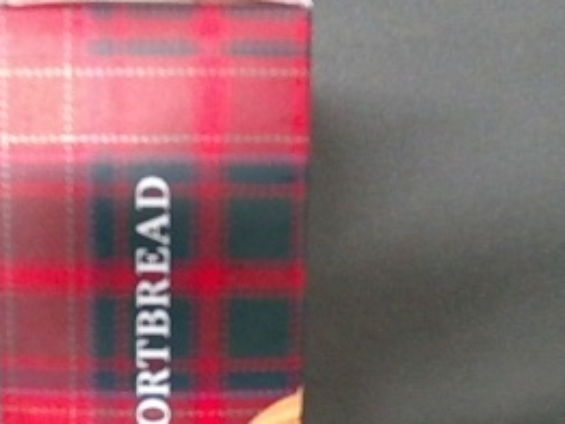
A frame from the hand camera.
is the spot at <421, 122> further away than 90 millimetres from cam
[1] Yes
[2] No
1
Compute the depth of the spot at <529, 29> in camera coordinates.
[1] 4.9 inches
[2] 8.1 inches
2
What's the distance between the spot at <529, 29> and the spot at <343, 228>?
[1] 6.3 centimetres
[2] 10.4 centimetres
1
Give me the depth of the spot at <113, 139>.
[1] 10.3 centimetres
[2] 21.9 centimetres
1
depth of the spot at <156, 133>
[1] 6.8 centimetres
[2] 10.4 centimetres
2
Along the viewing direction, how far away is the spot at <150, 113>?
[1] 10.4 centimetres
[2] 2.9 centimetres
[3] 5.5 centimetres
1
